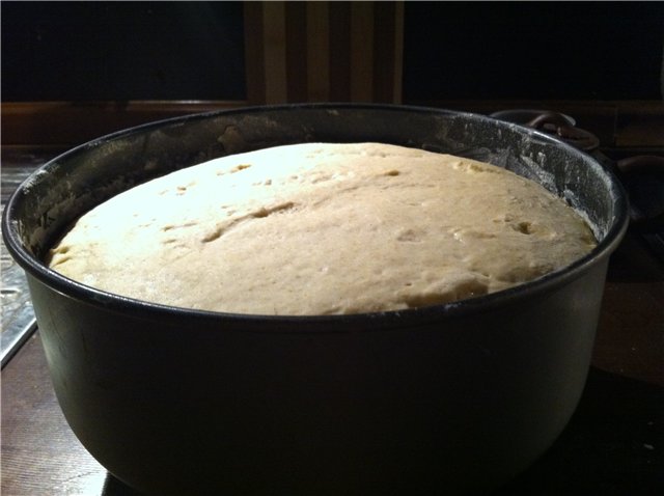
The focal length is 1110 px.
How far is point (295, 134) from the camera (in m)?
0.594
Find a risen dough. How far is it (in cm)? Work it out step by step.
Position in the image: (324, 230)
Edge pixels: (54, 247), (581, 222)
Size in pixels = √((581 - 54)² + (247 - 222)²) = 528 px
Real size ≈ 22.0 cm
Distance = focal length · real size / size in pixels = 1110 · 22.0 / 528 = 46.2 cm
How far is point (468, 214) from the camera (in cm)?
47.4
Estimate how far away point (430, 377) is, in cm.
37.7
